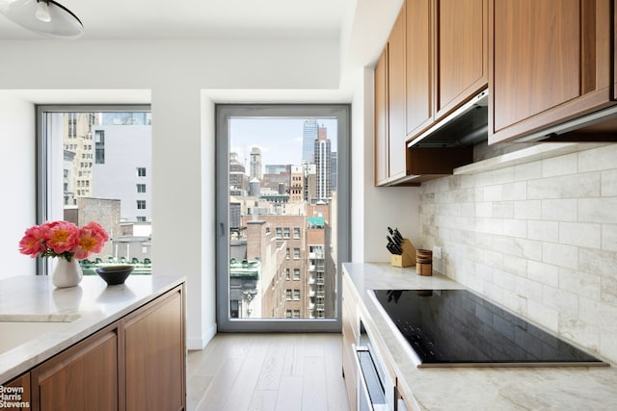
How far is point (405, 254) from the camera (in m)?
2.473
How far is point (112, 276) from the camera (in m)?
1.824
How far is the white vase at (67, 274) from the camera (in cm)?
177.9
